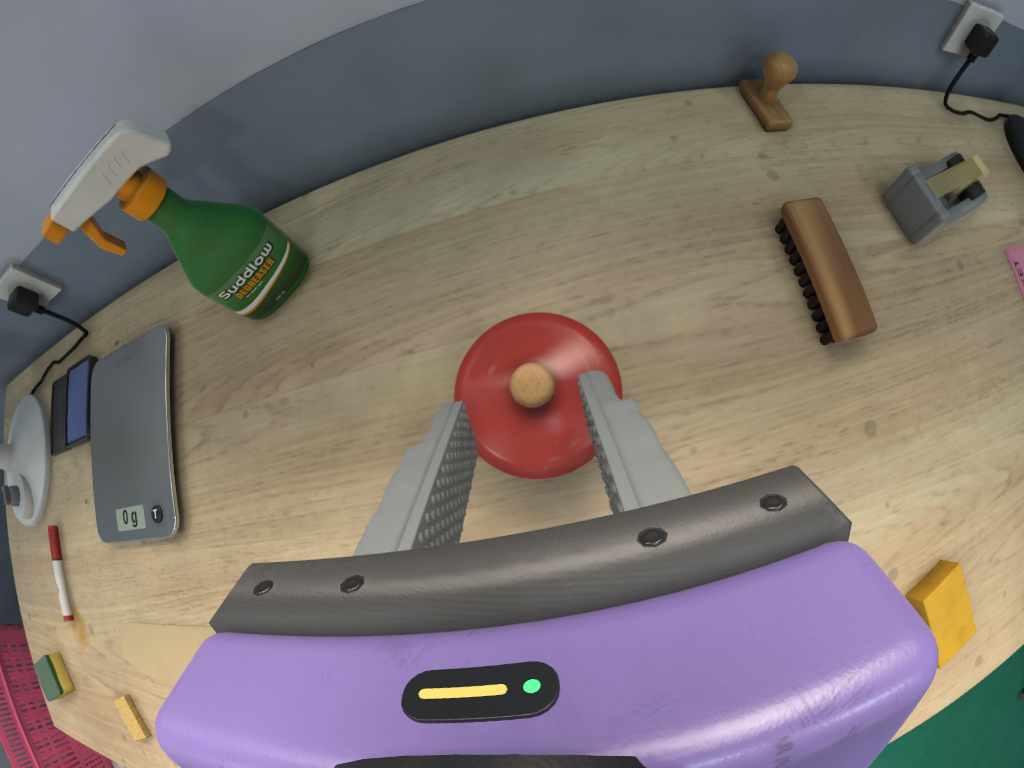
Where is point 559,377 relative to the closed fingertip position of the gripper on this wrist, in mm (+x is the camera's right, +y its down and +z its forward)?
(18, -15, 42)

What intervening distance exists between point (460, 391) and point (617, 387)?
0.082 meters

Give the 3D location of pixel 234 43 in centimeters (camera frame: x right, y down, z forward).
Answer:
(-19.6, -24.0, 21.3)

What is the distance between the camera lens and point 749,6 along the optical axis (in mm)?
253

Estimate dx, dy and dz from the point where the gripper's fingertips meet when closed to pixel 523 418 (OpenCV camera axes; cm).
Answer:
(0.0, 0.5, 4.1)

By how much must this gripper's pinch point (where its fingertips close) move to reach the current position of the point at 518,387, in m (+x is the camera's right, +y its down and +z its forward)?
(-0.003, -0.011, 0.026)

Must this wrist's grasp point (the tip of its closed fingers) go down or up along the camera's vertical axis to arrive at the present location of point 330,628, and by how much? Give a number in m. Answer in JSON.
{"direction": "down", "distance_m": 0.026}

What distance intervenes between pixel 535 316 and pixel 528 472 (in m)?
0.082

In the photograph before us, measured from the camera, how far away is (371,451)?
1.087 ft

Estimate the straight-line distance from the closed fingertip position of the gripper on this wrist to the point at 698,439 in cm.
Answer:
16.9

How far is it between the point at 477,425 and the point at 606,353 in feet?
0.251

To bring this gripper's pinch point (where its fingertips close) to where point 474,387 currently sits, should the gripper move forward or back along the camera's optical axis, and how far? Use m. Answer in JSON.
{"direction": "forward", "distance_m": 0.051}

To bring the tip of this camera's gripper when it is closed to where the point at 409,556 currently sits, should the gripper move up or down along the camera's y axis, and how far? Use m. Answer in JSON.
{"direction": "down", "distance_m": 0.018}

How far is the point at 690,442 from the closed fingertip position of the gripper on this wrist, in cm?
16.6

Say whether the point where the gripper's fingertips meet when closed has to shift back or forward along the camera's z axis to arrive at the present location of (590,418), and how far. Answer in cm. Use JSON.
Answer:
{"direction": "back", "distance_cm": 4.5}

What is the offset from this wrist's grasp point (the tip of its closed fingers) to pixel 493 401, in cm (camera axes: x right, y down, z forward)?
(-1.5, -0.3, 4.6)

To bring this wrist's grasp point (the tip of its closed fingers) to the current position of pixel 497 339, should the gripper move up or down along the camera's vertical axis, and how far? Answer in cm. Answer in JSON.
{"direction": "up", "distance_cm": 3.6}

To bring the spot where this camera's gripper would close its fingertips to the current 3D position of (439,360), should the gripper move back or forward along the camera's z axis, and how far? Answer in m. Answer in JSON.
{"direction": "forward", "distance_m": 0.152}

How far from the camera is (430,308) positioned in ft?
1.137

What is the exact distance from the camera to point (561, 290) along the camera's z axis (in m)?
0.333
